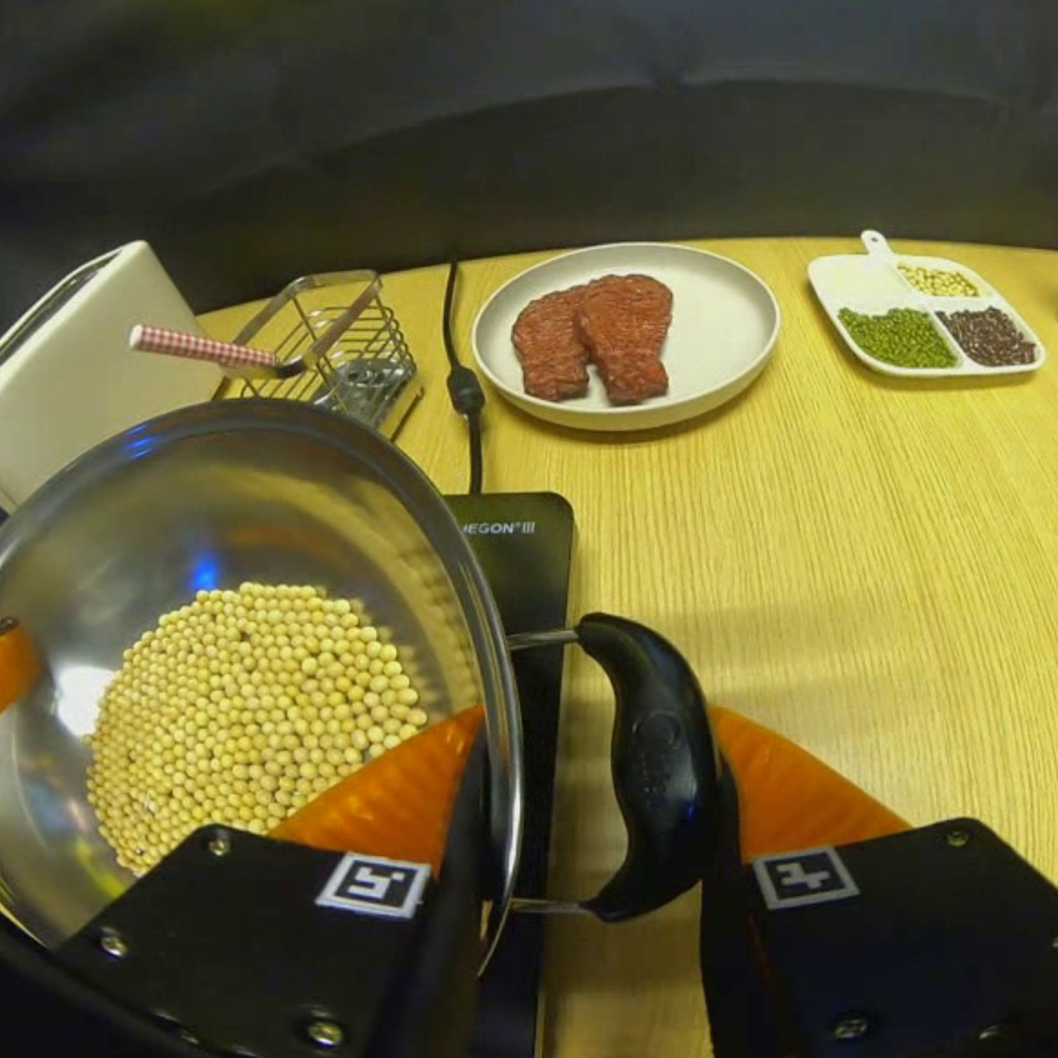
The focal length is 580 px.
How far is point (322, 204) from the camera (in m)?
0.453
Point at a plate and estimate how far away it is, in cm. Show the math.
Location: (722, 300)
Edges: (471, 337), (777, 337)
Size in pixels = 777 - 471 = 306 px
Real size ≈ 20.2 cm
Distance = focal length * real size / size in pixels = 580 * 20.2 / 306 = 38.3 cm
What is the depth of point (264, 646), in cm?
19.0
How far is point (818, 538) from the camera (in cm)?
26.9
